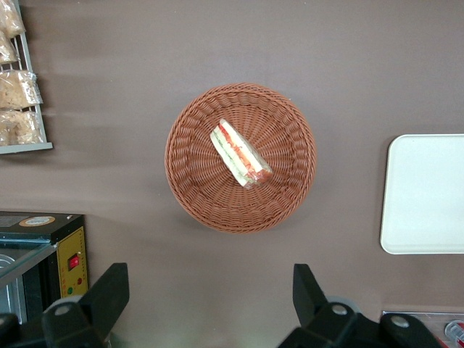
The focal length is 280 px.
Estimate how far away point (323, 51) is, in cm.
55.6
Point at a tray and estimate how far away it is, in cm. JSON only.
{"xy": [423, 194], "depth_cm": 60.5}
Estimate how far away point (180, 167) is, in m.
0.571
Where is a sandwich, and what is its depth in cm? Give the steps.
Pixel: (241, 153)
Endpoints: (226, 165), (249, 144)
Size in the image = √((249 - 226)² + (165 - 144)²) = 31 px
Actual size ≈ 5.5 cm
Depth = focal length · actual size / size in the image = 280 · 5.5 / 31 = 49.7 cm
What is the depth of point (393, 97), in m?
0.570
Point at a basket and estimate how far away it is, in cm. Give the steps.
Pixel: (190, 193)
Endpoints: (164, 158), (315, 158)
Size in the image = 315 - 164 = 151 px
Actual size ≈ 29.1 cm
Depth = focal length · actual size / size in the image = 280 · 29.1 / 151 = 54.0 cm
